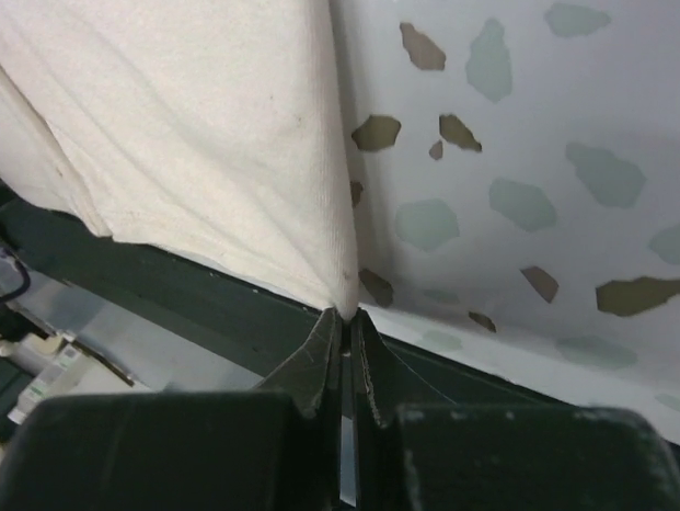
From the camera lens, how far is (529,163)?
0.270 ft

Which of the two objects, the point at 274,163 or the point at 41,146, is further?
the point at 41,146

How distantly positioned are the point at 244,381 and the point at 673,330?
300mm

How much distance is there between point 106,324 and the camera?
480mm

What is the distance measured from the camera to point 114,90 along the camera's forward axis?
12.6 centimetres

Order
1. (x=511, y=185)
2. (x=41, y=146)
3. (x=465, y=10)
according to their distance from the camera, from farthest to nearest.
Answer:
1. (x=41, y=146)
2. (x=511, y=185)
3. (x=465, y=10)

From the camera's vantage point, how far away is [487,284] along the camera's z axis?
0.378ft

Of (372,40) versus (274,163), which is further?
(274,163)

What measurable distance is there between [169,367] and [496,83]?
49.4cm

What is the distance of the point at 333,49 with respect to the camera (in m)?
0.08

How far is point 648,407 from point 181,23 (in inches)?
6.24

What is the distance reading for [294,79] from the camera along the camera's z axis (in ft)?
0.29

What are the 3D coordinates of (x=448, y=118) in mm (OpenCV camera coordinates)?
(21, -27, 84)

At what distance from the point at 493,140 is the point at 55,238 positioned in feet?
1.03

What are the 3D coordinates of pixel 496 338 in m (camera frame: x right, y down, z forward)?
(0.049, 0.026, 0.133)

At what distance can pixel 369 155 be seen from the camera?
0.10 metres

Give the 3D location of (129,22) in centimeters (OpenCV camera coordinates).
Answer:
(-5.0, -5.5, 10.3)

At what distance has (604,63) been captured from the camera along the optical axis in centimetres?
6.3

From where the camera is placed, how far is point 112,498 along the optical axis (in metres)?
0.03

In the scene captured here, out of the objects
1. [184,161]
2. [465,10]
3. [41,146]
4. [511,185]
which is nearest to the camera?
[465,10]

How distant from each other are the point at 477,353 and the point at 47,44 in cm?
16.4

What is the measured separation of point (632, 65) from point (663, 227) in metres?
0.03

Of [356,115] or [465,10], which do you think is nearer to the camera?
[465,10]
